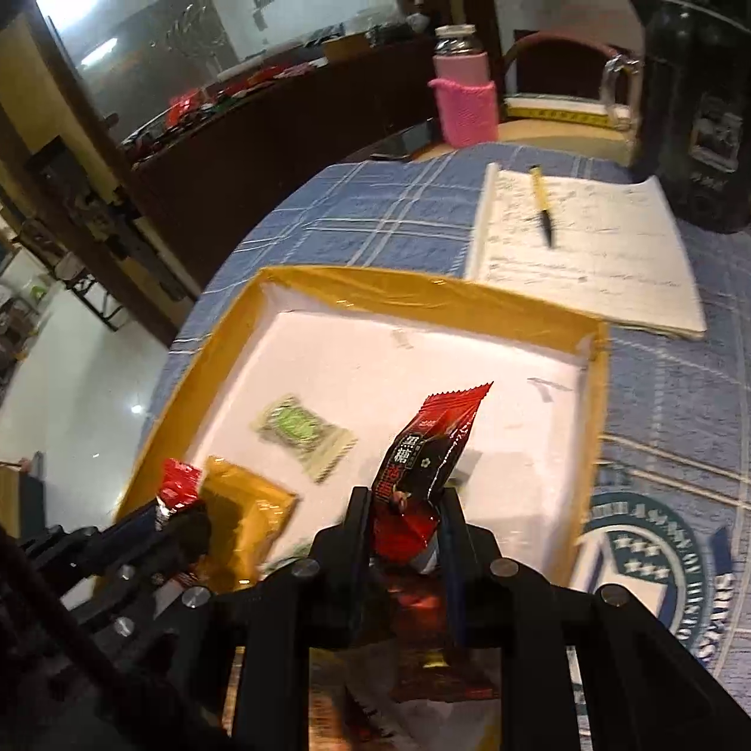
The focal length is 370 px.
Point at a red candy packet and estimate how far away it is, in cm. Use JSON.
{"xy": [423, 456], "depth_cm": 11.3}
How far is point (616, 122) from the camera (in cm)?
30.5
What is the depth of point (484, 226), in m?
0.262
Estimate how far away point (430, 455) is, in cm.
11.2
